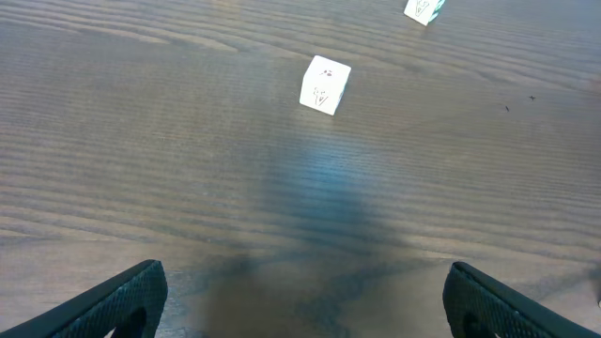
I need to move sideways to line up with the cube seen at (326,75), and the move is 1.8 cm to the right.
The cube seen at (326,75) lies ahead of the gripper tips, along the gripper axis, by 16.7 cm.
